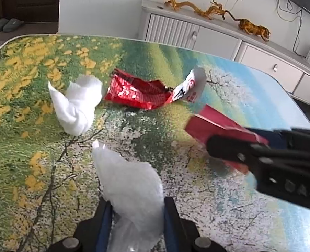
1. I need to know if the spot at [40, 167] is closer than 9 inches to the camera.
Yes.
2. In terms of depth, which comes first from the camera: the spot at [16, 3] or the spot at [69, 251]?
spot at [69, 251]
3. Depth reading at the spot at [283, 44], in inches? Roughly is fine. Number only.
58
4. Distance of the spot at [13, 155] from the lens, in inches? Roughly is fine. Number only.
6
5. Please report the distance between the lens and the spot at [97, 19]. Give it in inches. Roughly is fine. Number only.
53
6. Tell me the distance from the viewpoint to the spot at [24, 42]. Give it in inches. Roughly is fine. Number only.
12
